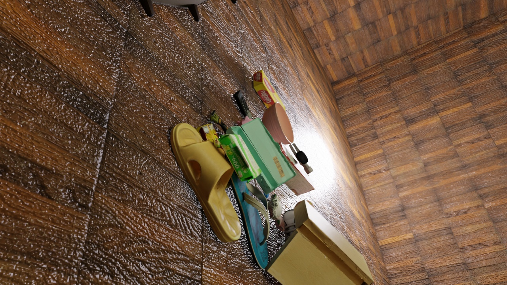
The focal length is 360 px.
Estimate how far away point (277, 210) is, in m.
0.996
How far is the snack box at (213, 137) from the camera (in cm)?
82.3
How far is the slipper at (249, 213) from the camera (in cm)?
84.0
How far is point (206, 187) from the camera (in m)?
0.697
